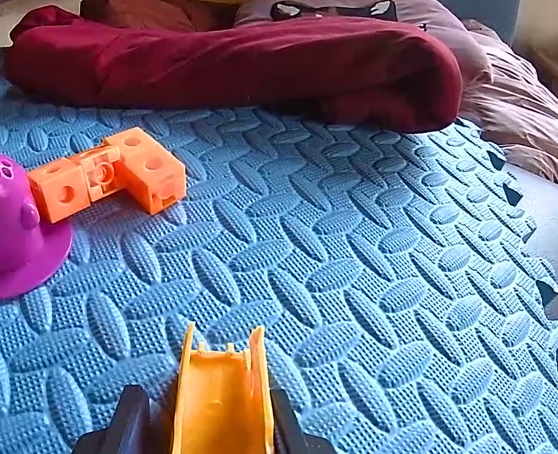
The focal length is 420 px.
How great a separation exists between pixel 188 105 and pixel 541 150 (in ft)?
1.217

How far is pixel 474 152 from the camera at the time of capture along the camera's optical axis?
11.92 inches

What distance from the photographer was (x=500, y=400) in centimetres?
14.5

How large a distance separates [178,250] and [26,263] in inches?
2.49

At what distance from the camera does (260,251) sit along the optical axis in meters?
0.178

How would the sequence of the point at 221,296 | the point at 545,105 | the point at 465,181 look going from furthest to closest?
1. the point at 545,105
2. the point at 465,181
3. the point at 221,296

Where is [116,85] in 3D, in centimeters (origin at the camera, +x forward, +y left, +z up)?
(24.5, 9.9, 9.3)

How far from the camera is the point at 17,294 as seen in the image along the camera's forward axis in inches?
5.38

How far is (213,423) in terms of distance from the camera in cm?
10.5

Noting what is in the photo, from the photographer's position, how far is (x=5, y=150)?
207 millimetres

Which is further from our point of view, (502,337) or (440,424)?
(502,337)

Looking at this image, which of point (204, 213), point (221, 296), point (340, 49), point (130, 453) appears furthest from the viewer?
point (340, 49)

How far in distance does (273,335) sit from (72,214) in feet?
0.346

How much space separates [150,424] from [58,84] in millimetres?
231

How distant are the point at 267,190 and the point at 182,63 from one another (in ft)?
0.354

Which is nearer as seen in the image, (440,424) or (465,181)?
(440,424)

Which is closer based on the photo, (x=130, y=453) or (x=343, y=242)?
(x=130, y=453)

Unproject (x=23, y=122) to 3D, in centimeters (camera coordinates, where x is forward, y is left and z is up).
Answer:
(23.2, 16.1, 7.4)

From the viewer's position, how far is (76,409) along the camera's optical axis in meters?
0.110

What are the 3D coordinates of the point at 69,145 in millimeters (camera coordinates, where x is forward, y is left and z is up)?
(216, 117, 50)

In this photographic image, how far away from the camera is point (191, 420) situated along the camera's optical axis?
0.345ft

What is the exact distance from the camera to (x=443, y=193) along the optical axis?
245 millimetres

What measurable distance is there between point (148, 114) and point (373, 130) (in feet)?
0.499
